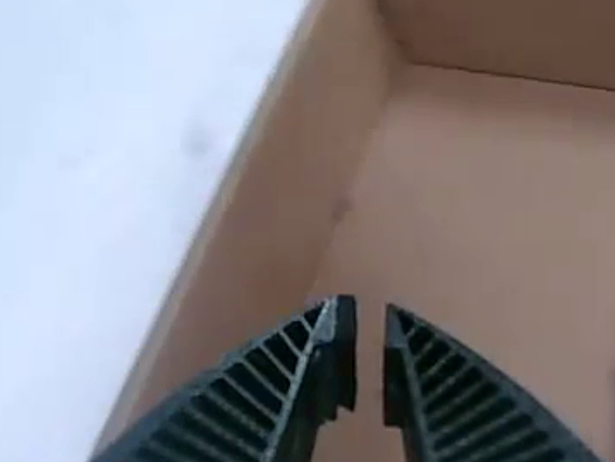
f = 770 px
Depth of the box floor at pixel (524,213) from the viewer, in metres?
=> 0.211
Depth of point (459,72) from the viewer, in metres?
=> 0.239
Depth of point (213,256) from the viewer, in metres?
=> 0.189
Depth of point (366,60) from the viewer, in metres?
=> 0.230
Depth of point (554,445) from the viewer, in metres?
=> 0.093
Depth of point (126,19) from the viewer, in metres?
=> 0.308
